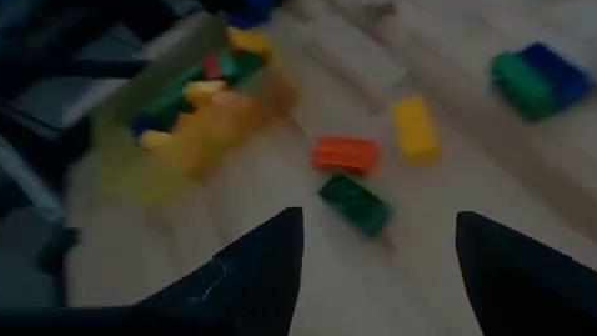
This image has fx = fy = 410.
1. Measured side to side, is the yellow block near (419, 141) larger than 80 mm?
No.
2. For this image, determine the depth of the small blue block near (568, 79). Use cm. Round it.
33
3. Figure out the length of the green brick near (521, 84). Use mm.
70
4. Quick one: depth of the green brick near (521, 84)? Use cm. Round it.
34
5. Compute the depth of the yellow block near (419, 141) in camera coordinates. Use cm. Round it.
36
